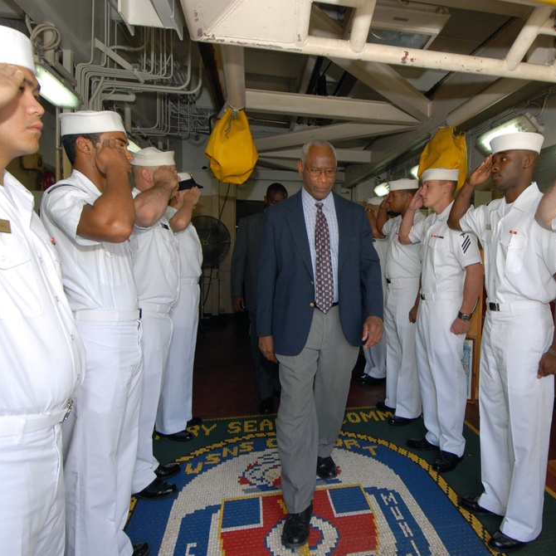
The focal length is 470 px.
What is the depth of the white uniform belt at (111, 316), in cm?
218.4
